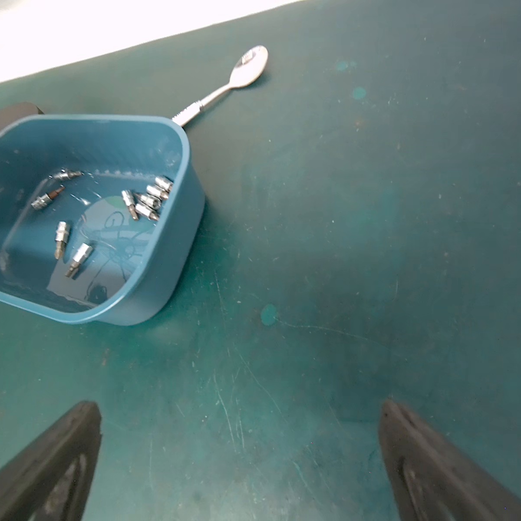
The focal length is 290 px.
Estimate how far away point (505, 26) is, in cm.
28.1
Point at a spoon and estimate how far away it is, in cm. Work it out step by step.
Location: (249, 67)
Edges: (189, 120), (267, 51)
Apparent size = √((267 - 189)² + (120 - 51)²) = 104 px
Physical size ≈ 11.4 cm
Distance from the camera = focal length × physical size / apparent size = 290 × 11.4 / 104 = 31.8 cm
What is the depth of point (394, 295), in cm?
20.8
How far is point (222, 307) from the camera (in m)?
0.24
